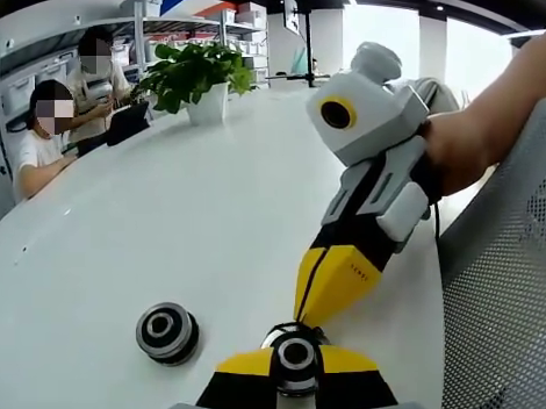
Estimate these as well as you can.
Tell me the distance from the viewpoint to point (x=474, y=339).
approximately 109 millimeters
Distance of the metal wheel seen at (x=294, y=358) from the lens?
approximately 112 millimeters
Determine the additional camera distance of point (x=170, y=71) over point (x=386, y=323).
approximately 472 millimeters
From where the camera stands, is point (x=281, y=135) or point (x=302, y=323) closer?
point (x=302, y=323)
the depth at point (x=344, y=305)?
approximately 118 millimeters
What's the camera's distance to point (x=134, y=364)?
approximately 127 millimeters
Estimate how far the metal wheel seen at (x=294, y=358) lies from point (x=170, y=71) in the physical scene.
approximately 764 millimeters
